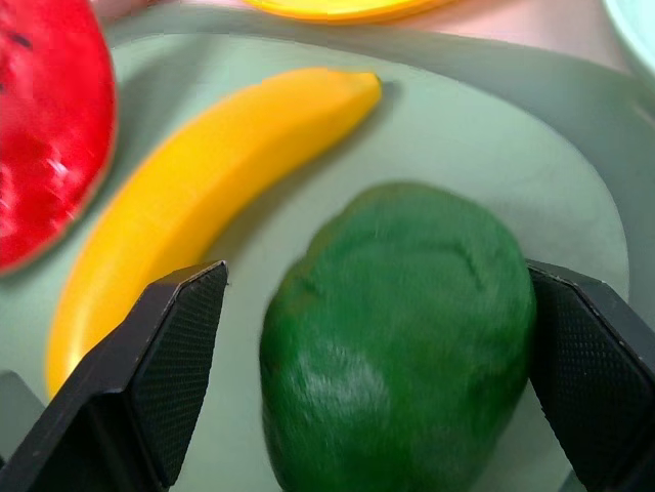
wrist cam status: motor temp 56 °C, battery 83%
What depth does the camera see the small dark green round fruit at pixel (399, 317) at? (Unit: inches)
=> 2.8 inches
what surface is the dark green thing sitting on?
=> It's on a pale green plate or shallow dish.
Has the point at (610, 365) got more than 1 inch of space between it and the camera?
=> Yep
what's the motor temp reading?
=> 56 °C
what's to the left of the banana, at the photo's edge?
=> a shiny red thing like a watermelon slice
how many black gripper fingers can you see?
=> two
